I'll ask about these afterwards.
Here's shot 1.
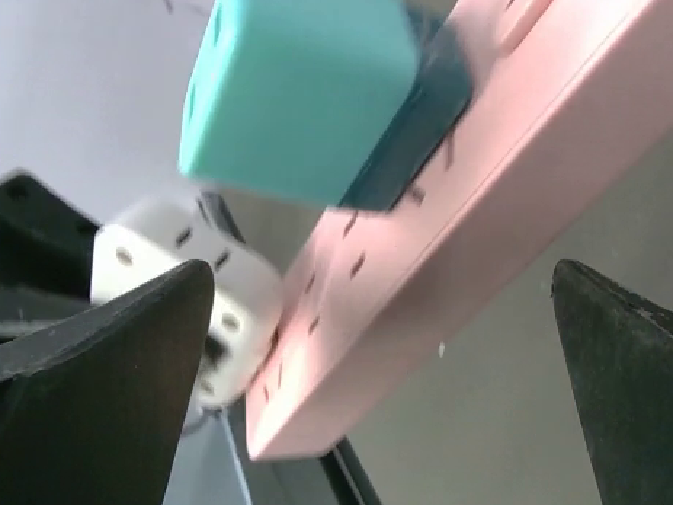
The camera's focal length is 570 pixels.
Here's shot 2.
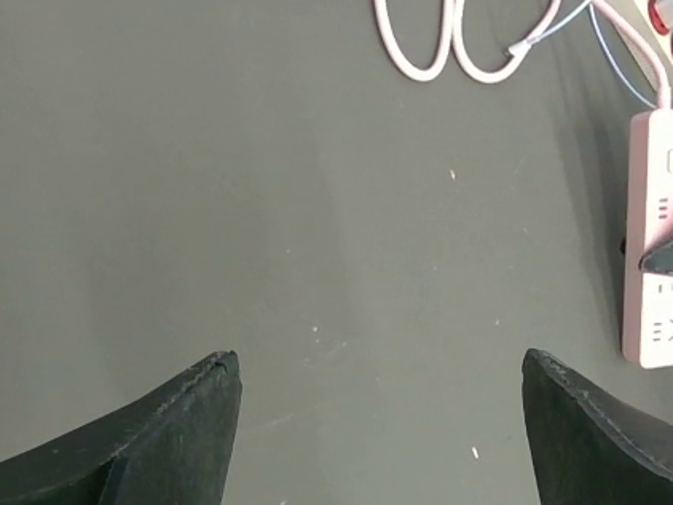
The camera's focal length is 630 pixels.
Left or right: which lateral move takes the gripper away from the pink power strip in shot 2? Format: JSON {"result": "left"}
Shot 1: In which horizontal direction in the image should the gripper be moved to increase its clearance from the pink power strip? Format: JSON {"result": "left"}
